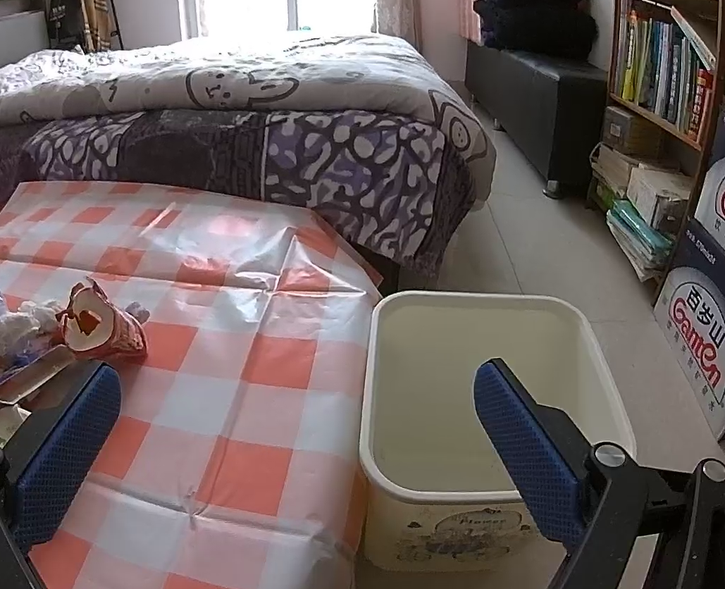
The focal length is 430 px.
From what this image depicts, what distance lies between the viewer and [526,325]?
17.60 inches

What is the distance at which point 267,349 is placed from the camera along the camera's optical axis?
0.38 metres

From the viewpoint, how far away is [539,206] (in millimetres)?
1241

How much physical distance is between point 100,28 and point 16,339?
2809mm

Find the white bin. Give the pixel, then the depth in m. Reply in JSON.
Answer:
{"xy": [482, 313], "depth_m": 0.447}

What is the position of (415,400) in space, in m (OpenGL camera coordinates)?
(0.066, -0.129, -0.516)

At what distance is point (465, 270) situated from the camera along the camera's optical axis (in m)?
0.96

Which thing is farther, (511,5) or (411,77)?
(511,5)

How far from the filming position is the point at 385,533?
1.051ft

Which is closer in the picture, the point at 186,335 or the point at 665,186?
the point at 186,335

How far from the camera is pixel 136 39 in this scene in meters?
2.27

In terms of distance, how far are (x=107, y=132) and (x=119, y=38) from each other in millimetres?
2429

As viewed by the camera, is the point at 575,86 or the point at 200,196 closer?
the point at 200,196

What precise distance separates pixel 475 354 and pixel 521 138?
4.126ft

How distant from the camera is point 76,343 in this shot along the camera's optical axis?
27.4 cm

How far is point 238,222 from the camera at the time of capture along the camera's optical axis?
0.55 metres

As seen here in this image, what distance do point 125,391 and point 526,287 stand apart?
81.4 cm

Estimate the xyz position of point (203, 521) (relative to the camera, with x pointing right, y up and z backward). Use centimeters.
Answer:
(-9.7, -15.2, -24.5)
